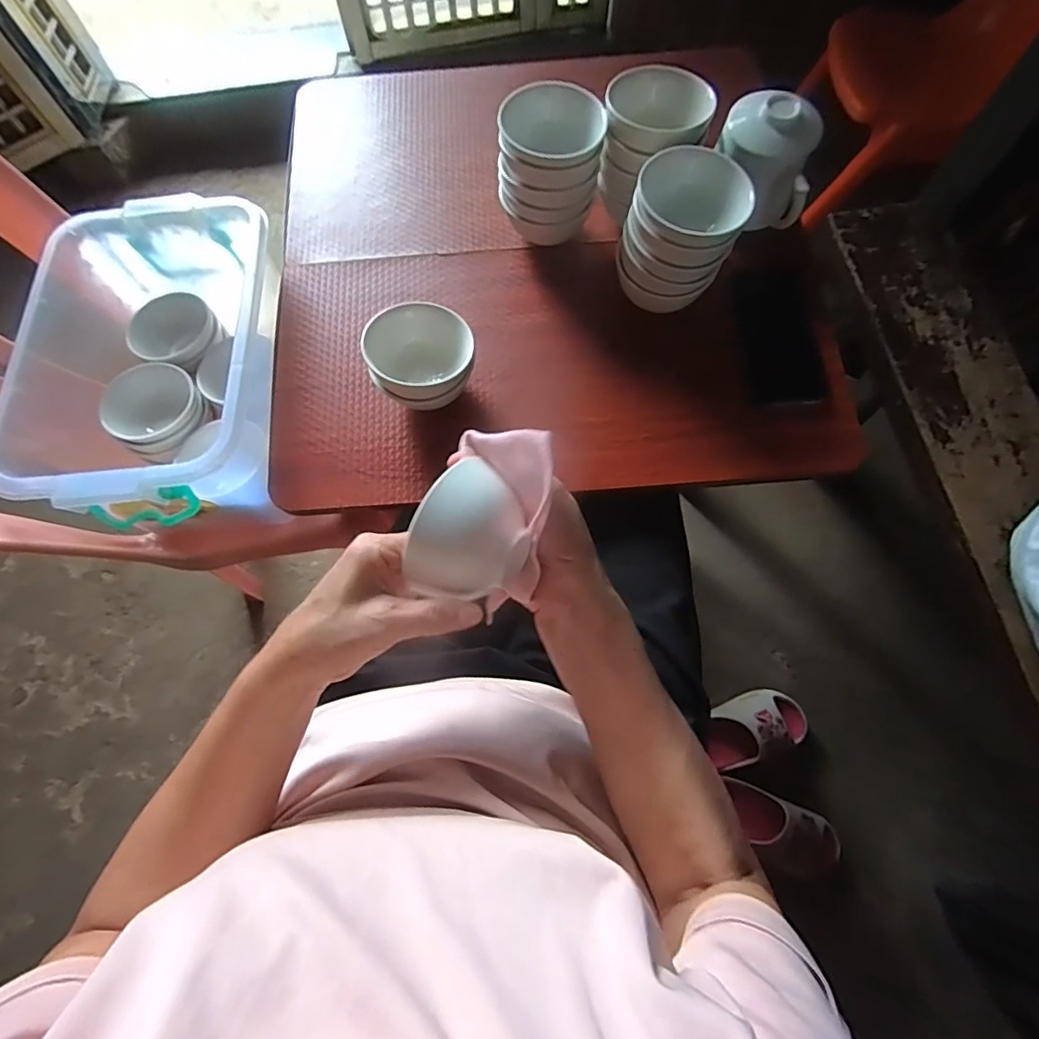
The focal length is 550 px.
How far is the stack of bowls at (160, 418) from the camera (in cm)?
62.4
